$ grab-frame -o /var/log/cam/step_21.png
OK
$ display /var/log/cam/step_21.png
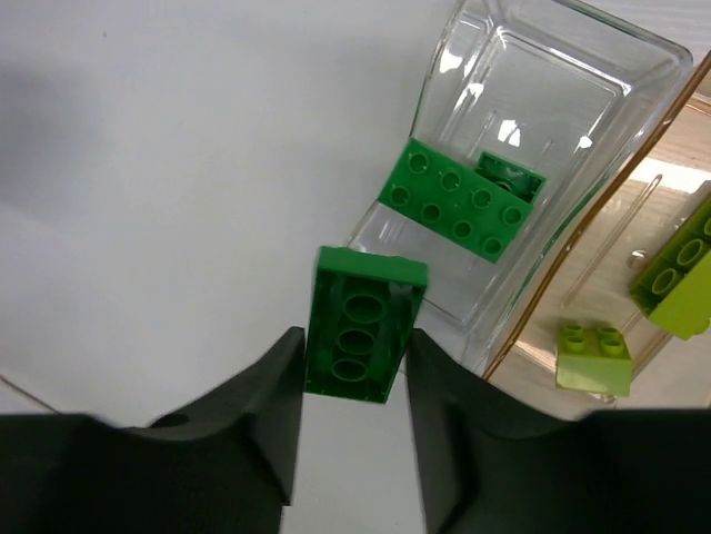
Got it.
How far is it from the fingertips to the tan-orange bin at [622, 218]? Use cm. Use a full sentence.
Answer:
Distance from the claw tips to the tan-orange bin at [622, 218] is estimated at 15.1 cm.
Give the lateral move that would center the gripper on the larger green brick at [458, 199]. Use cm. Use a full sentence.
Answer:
The sideways correction needed to align the end effector with the larger green brick at [458, 199] is 4.6 cm right.
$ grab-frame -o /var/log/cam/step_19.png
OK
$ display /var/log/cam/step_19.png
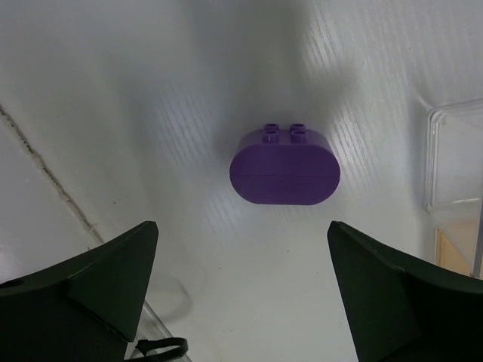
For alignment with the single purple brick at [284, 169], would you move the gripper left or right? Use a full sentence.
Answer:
To bring the tool in line with the single purple brick at [284, 169], nudge it right.
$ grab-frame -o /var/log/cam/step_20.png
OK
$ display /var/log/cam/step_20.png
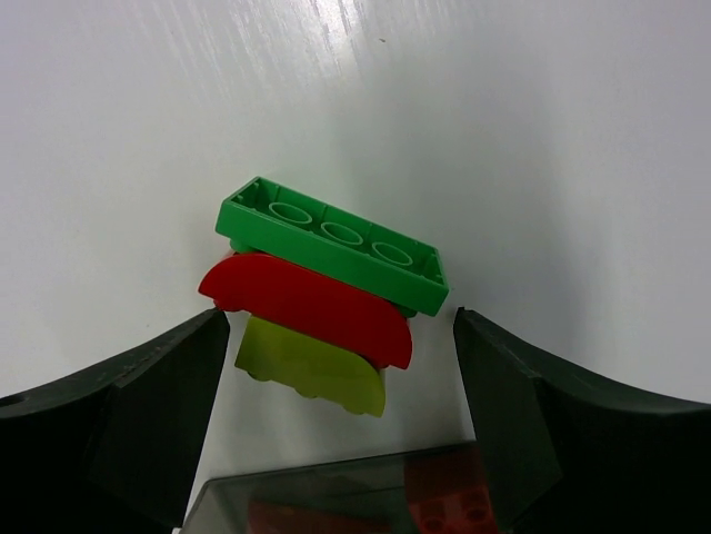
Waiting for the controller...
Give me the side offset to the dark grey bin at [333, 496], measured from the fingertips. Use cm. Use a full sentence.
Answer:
For the fingers to line up with the dark grey bin at [333, 496], the hand should shift 0.5 cm left.
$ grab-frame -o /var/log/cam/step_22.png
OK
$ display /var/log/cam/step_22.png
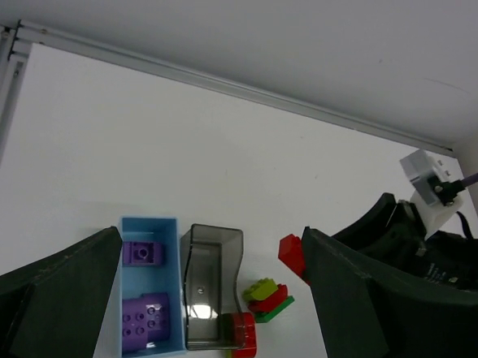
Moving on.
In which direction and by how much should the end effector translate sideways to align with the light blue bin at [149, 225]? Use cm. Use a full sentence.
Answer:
In the left-right direction, the light blue bin at [149, 225] is displaced from the claw by 9.4 cm left.
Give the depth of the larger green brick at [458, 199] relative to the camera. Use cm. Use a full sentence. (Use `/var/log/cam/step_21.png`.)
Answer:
The z-distance from the camera to the larger green brick at [458, 199] is 19.5 cm.
